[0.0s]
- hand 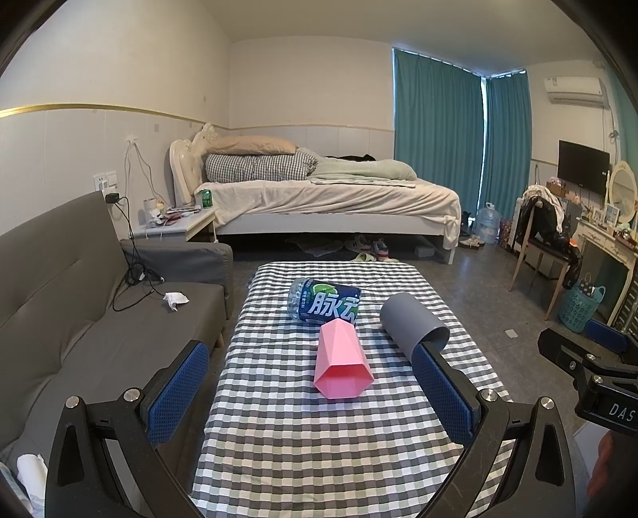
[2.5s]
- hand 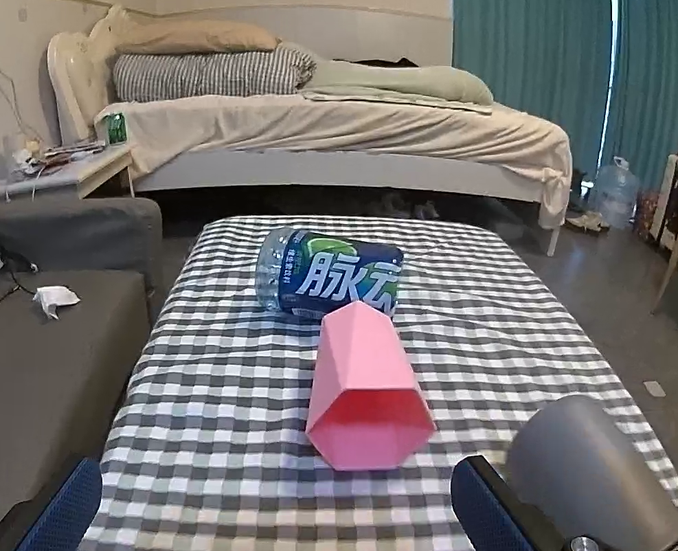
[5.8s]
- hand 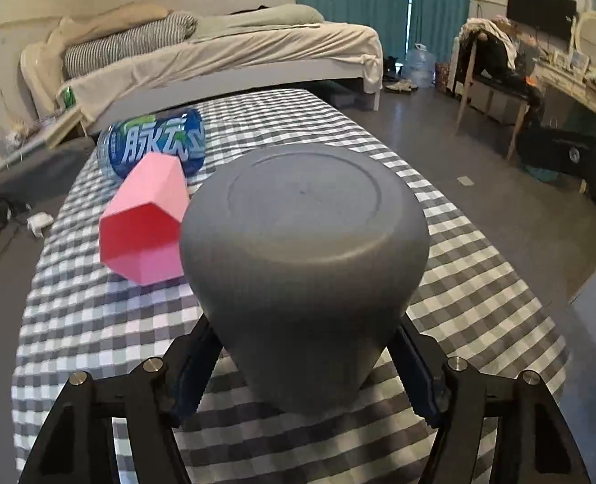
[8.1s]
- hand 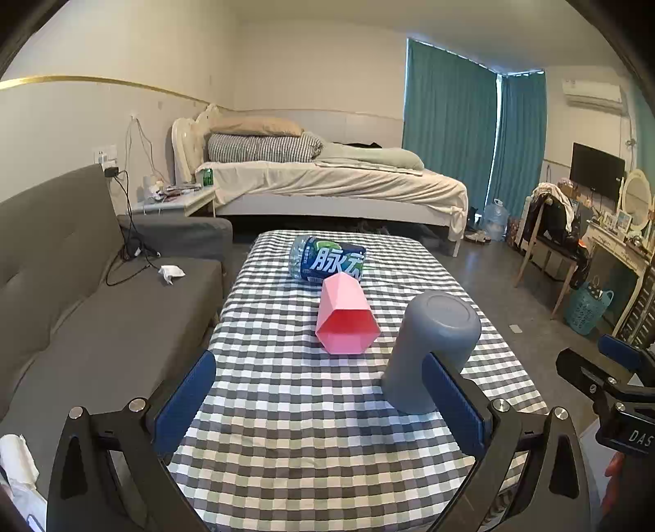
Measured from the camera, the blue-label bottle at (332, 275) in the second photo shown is 31.4 cm away.
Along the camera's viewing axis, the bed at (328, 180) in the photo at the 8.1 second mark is 156.1 cm out.
